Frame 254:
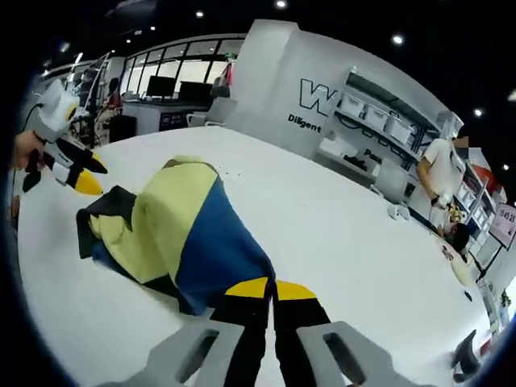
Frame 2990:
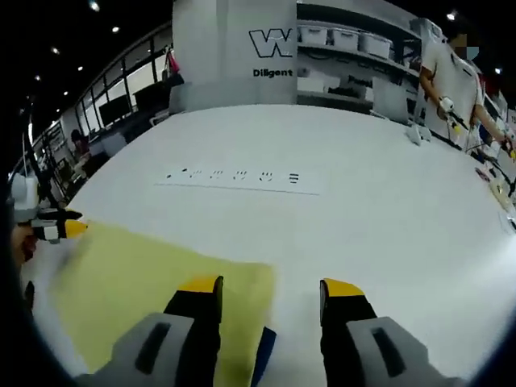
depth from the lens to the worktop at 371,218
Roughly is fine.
0.2m
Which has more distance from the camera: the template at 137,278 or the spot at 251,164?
the spot at 251,164
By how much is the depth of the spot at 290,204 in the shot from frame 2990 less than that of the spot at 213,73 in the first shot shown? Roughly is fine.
2.5m
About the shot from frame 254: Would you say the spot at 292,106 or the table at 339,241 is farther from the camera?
the spot at 292,106
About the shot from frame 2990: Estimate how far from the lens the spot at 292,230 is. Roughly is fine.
0.2m
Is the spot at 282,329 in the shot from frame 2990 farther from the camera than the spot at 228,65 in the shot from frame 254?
nope
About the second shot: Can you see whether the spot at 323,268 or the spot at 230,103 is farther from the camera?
the spot at 230,103
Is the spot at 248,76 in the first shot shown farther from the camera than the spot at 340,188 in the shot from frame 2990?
yep
